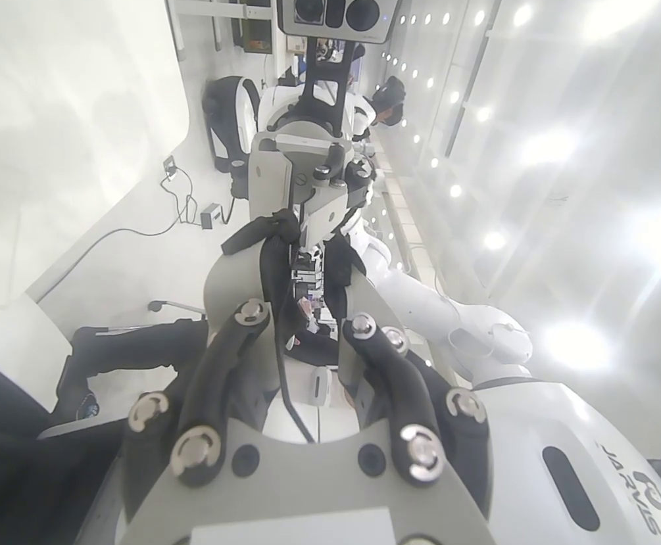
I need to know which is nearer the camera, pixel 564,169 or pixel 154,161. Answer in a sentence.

Comparing pixel 564,169 with pixel 154,161, the nearer to the camera is pixel 154,161.

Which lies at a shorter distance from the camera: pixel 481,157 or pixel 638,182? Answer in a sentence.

In this photo, of pixel 481,157 and pixel 638,182, the one closer to the camera is pixel 638,182.

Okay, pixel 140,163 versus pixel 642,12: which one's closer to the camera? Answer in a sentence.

For pixel 140,163 versus pixel 642,12, closer to the camera is pixel 140,163.

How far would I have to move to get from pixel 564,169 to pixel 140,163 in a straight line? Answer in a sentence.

The direct distance between pixel 564,169 and pixel 140,163 works out to 16.6 ft.

